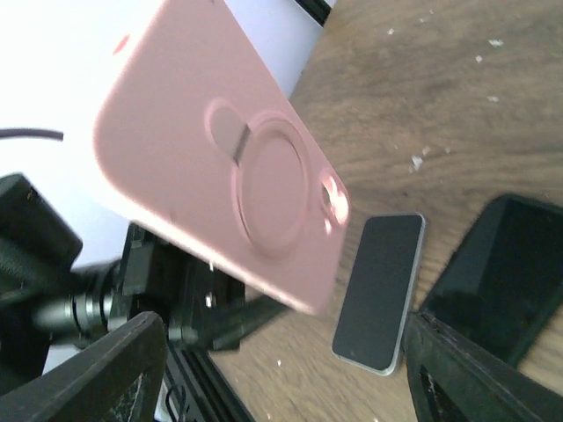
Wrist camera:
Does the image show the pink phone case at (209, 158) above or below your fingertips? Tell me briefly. The pink phone case at (209, 158) appears above the fingertips in the image.
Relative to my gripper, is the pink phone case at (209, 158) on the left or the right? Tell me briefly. Going by the photo, left.
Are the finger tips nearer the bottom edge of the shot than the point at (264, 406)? No.
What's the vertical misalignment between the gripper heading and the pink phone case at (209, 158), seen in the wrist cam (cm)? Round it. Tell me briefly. That's 4 cm up, gripper frame.
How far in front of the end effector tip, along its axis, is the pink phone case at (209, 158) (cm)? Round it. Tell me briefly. 3 cm more.
